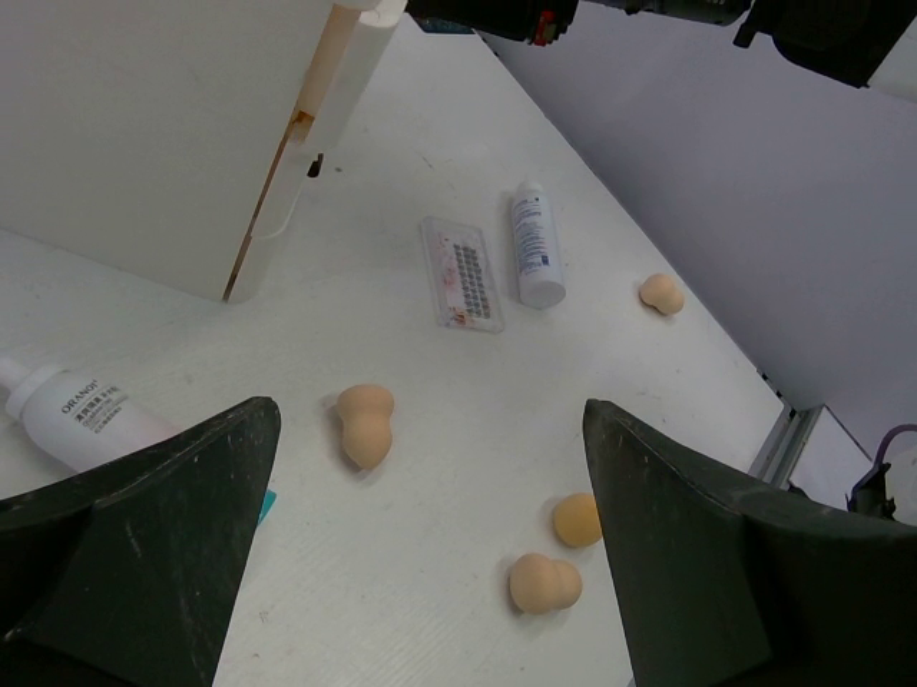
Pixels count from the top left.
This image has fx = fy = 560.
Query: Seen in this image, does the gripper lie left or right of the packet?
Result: left
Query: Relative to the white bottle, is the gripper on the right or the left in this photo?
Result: left
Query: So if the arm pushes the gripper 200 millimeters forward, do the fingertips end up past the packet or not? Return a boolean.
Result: False
